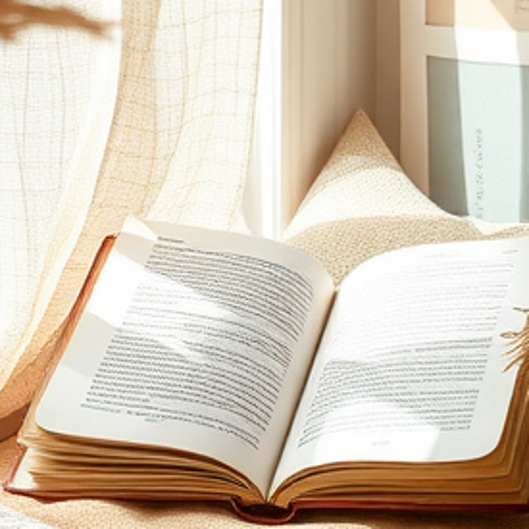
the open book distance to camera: 158 centimetres
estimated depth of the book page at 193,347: 155 centimetres
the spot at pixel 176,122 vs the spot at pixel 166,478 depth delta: 26 centimetres
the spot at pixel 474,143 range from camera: 202 centimetres
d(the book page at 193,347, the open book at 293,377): 7 centimetres
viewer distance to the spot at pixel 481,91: 201 centimetres
